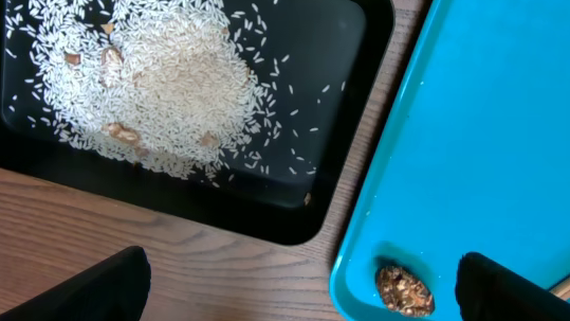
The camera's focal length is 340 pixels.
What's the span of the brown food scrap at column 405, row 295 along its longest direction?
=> 2.2 inches.
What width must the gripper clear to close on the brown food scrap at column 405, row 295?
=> 1.3 inches.
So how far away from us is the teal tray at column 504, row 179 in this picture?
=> 10.8 inches.
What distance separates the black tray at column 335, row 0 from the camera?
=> 9.2 inches.
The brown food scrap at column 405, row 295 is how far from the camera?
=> 10.9 inches.
